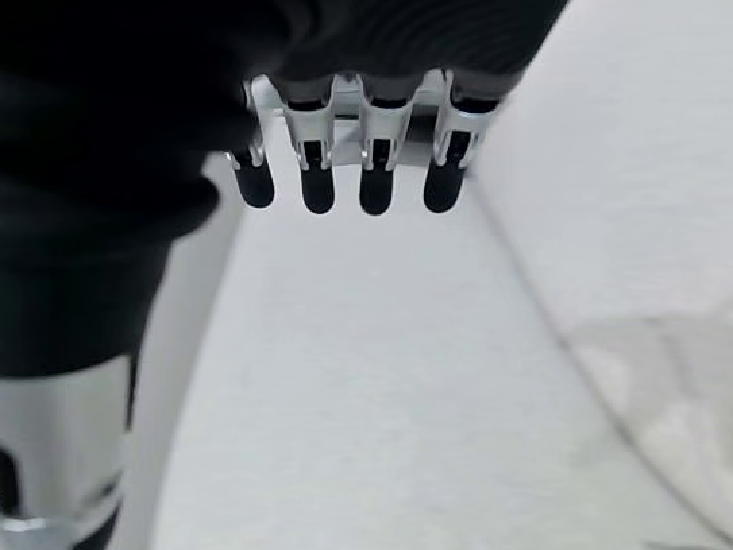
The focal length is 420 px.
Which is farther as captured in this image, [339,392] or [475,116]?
[339,392]

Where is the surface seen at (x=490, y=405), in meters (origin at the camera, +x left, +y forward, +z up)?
(-0.113, 0.403, -0.120)

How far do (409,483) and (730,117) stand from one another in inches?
13.84

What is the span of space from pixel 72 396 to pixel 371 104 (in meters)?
0.13

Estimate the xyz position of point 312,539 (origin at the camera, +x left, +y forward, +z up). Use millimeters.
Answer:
(46, 358, -225)

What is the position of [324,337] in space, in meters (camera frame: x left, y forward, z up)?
(0.048, 0.478, -0.071)

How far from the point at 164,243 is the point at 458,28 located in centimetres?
5.9

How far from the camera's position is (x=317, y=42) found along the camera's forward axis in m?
0.07

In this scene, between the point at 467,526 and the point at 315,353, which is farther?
the point at 315,353

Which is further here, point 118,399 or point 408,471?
point 408,471

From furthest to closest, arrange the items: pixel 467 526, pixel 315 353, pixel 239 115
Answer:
pixel 315 353
pixel 467 526
pixel 239 115

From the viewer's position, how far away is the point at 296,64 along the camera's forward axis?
0.08 meters

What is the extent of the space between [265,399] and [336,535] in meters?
0.15

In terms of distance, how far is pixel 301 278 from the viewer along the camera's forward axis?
534 millimetres

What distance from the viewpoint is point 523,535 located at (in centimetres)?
34.0

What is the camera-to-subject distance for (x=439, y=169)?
17.5 cm

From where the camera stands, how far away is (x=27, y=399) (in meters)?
0.06

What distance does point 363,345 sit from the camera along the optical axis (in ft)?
1.52

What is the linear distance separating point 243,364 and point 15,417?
44.1 cm

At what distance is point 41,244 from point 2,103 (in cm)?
1.6

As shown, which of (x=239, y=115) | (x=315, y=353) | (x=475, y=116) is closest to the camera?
(x=239, y=115)

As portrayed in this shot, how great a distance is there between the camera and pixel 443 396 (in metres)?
0.41

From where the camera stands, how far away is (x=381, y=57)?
0.07 metres
